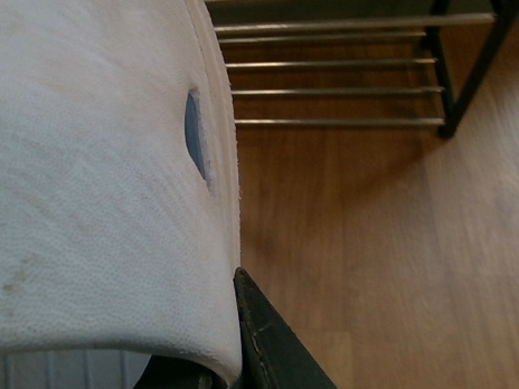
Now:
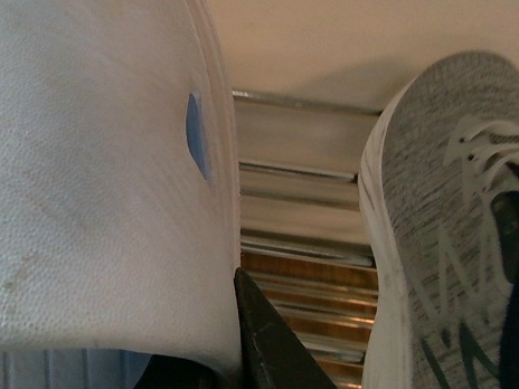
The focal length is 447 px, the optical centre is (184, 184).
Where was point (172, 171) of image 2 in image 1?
moved
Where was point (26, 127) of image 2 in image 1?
moved
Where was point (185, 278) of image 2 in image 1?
moved
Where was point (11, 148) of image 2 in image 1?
moved
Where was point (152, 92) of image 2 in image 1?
moved
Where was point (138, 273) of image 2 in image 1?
moved
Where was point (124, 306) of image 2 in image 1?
moved
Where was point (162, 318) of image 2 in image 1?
moved
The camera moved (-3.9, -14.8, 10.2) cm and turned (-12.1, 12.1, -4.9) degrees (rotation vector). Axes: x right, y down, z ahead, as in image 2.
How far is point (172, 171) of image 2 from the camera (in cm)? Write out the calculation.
In image 1: it moved, so can't triangulate
Estimated depth ≈ 7.1 cm
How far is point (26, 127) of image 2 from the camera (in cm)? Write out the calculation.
In image 1: it moved, so can't triangulate
Estimated depth ≈ 6.0 cm
